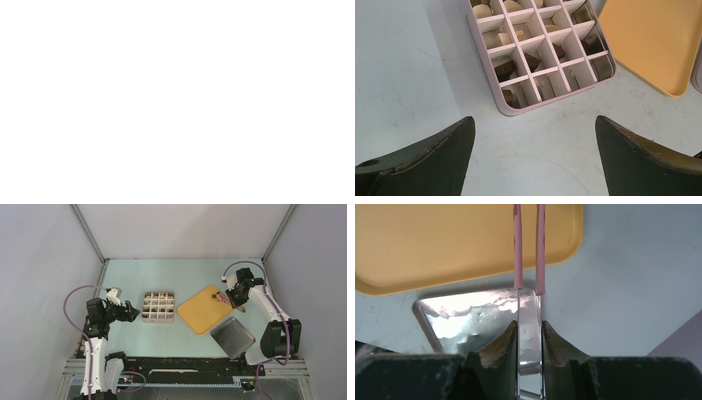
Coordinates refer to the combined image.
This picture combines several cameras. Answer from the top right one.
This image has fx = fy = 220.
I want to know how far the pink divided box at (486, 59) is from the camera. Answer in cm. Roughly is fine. About 30 centimeters from the camera.
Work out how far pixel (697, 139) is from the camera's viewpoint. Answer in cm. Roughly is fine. 41 centimeters.
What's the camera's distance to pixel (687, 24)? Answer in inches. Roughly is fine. Roughly 18 inches.
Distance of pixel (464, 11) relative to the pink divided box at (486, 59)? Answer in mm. Best guess: 102 millimeters.
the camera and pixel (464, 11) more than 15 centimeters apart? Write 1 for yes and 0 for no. 1
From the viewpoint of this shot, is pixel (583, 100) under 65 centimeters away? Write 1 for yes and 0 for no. 1
